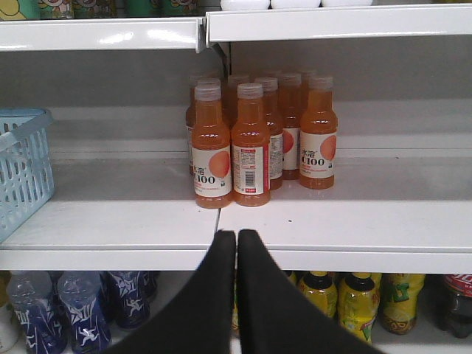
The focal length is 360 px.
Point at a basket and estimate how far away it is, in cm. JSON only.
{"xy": [26, 184], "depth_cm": 57.5}
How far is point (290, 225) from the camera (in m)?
0.551
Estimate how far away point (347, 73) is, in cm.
74.7
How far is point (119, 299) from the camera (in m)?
0.719
